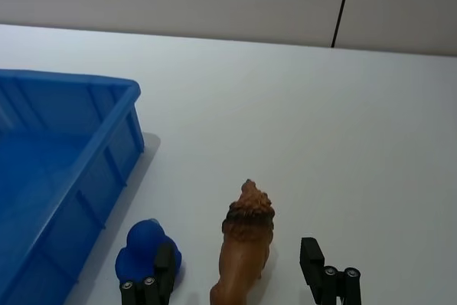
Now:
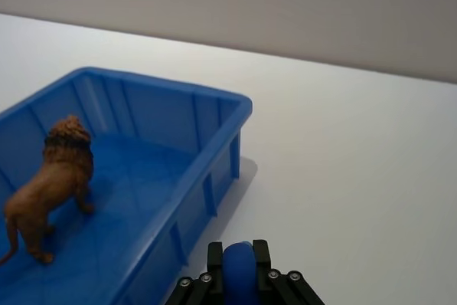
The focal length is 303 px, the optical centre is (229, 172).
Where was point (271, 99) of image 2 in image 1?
[170, 79]
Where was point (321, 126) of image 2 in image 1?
[215, 98]
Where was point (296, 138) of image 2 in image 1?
[193, 111]
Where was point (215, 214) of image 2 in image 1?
[125, 185]
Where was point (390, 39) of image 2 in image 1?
[268, 14]
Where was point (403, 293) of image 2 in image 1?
[275, 217]
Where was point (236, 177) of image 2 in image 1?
[142, 151]
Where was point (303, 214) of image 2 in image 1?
[200, 172]
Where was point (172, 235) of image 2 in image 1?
[80, 204]
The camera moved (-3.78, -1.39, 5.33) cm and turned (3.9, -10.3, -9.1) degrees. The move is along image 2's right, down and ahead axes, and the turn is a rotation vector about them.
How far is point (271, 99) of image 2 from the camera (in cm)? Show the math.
In image 1: (170, 79)
Lens distortion: small
Without the rotation = (170, 79) rotated by (-3.9, 10.3, 9.1) degrees = (239, 99)
Disparity in x = 239 - 271 = -32 px
Pixels from centre = 239 - 229 = 10 px
Depth = (focal length * move right - pixels from centre * move ahead) / disparity = (303 * (-3.78) - 10 * 5.33) / (-32) = (-1145.34 - 53.3) / (-32) = -1198.64 / (-32) = 37.5 cm
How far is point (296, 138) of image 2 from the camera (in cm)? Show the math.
In image 1: (193, 111)
Lens distortion: small
Without the rotation = (193, 111) rotated by (-3.9, 10.3, 9.1) degrees = (256, 132)
Disparity in x = 256 - 296 = -40 px
Pixels from centre = 256 - 229 = 27 px
Depth = (focal length * move right - pixels from centre * move ahead) / disparity = (303 * (-3.78) - 27 * 5.33) / (-40) = (-1145.34 - 143.91) / (-40) = -1289.25 / (-40) = 32.2 cm
